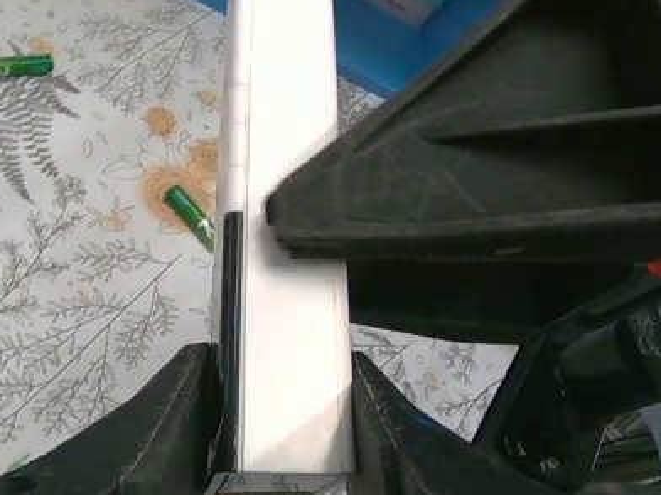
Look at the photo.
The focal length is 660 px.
[request] Taking depth into account, what's the distance between the surface at (479, 56) and the surface at (601, 58)? Spell it out.
[reply] One inch.
[request] Where along the depth axis is the surface at (601, 58), counting from the camera? Spell it out.
[reply] Six inches.
[request] Work out how far the surface at (570, 428) is from the camera's viewpoint. Spell it out.
[reply] Eighteen inches.
[request] Quick one: depth of the surface at (479, 56)? Spell it out.
[reply] Six inches.
[request] Depth to the surface at (132, 10), please. Spell it out.
[reply] Seventeen inches.
[request] Could you estimate how far the surface at (339, 194) is from the camera? Spell it out.
[reply] Five inches.
